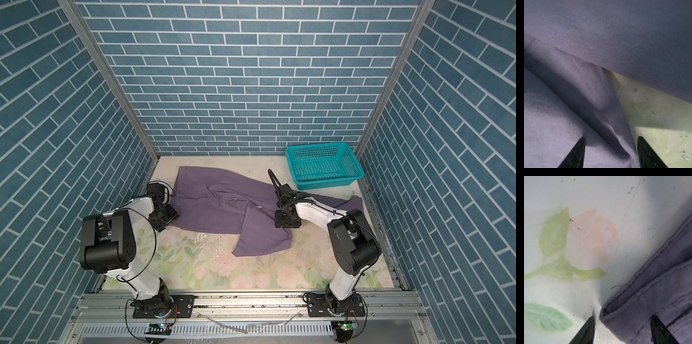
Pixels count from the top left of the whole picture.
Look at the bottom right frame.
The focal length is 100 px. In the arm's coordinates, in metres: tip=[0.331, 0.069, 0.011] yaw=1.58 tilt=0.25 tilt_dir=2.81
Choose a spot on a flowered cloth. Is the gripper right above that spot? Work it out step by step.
Flowered cloth: pixel (545, 235)
Where the gripper would land: (621, 320)
Error right in the image ≈ -0.057 m
Error up in the image ≈ 0.073 m
Image right, in the arm's axes = (cos(yaw), sin(yaw)) = (cos(1.58), sin(1.58)) = (-0.009, 1.000)
Image up, in the arm's axes = (-sin(yaw), cos(yaw)) = (-1.000, -0.009)
Move = error right × image right + error up × image up = -0.057 × (-0.009, 1.000) + 0.073 × (-1.000, -0.009) = (-0.072, -0.058) m
Target = tip + move = (0.331, 0.069) + (-0.072, -0.058) = (0.259, 0.011) m
Length of the move = √((-0.072)² + (-0.058)²) = 0.092 m
Lined up (within 0.02 m)? 0.092 ≥ 0.02, so no
